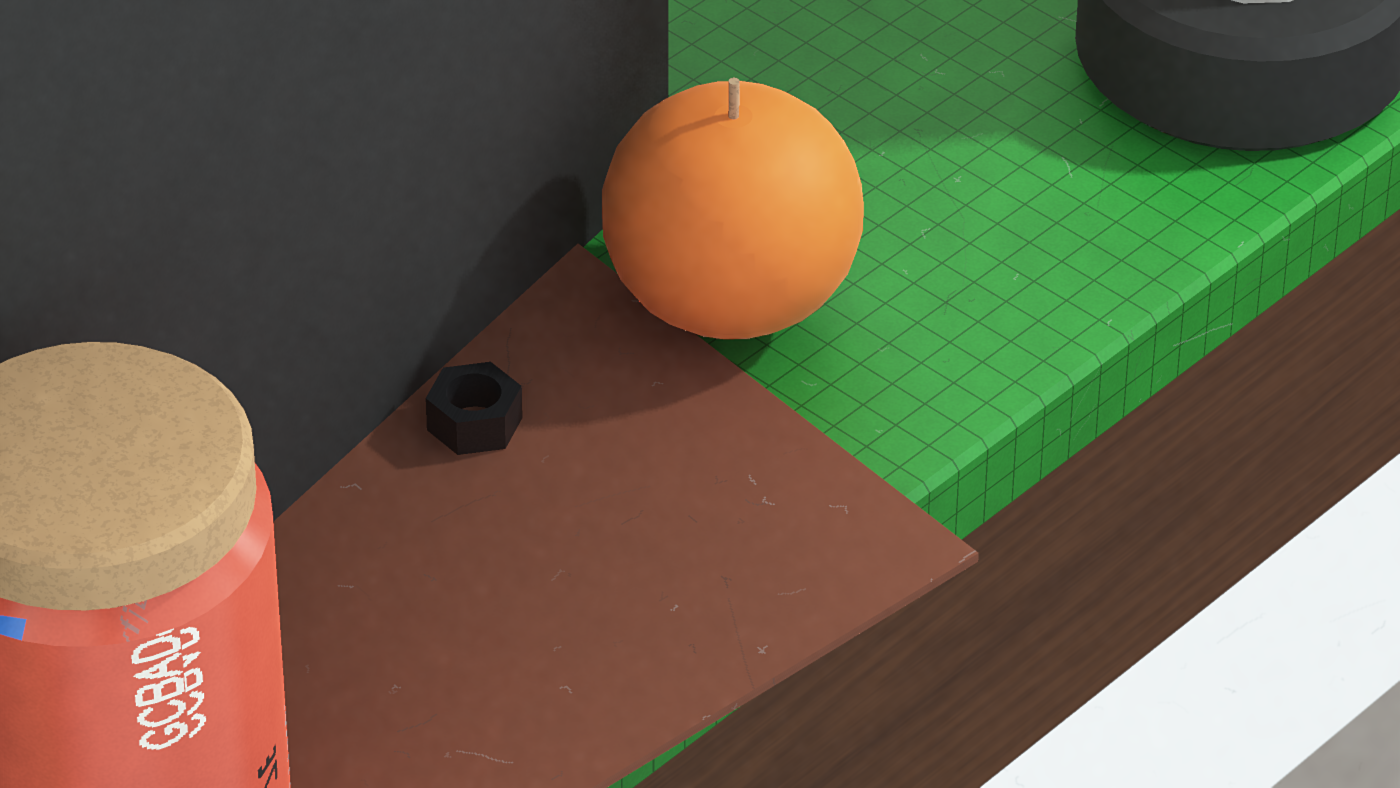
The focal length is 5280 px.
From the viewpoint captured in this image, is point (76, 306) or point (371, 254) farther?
point (371, 254)

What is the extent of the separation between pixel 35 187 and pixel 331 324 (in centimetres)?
13.5

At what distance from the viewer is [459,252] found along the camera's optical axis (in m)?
1.21

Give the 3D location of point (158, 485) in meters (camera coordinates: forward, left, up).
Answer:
(1.019, 0.105, -0.018)

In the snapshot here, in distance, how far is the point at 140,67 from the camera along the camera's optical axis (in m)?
1.07

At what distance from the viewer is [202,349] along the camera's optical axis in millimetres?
1130

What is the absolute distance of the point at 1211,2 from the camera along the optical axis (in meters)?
1.28

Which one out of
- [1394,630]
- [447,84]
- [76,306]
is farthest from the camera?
[447,84]

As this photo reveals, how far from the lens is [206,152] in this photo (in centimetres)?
110.0

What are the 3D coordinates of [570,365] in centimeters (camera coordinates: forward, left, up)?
(122.6, 3.0, 0.7)

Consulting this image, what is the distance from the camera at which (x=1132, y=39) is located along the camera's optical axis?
1.28 m

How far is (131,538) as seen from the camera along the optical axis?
1.01 meters

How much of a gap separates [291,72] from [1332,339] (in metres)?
1.43

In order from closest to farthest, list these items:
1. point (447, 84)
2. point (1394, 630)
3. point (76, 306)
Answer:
point (1394, 630) < point (76, 306) < point (447, 84)

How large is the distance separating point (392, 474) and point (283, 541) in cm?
3.2

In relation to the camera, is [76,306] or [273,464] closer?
[76,306]

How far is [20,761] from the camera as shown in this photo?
1040mm

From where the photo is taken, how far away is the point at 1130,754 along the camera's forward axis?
505 millimetres

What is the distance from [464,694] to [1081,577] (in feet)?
4.09

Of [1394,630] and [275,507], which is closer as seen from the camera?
[1394,630]

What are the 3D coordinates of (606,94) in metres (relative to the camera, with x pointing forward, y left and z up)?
(1.241, 0.022, 0.070)

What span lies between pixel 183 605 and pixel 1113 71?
0.36 m

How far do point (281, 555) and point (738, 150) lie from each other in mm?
139
